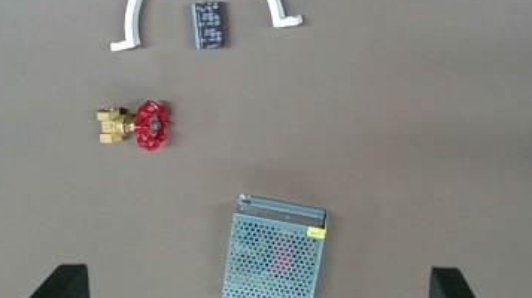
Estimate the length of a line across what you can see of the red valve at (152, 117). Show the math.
Real span ≈ 5.1 cm
Edge pixels: (152, 100), (152, 149)
Span in the image = 149 − 100 = 49 px
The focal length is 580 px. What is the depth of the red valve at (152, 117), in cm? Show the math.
Depth = focal length × real span / span in the image = 580 × 5.1 / 49 = 60.4 cm
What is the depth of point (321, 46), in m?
0.61
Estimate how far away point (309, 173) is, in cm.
63.4
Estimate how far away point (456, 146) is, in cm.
61.7
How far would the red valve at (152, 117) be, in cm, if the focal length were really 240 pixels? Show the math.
Depth = focal length × real span / span in the image = 240 × 5.1 / 49 = 25.0 cm
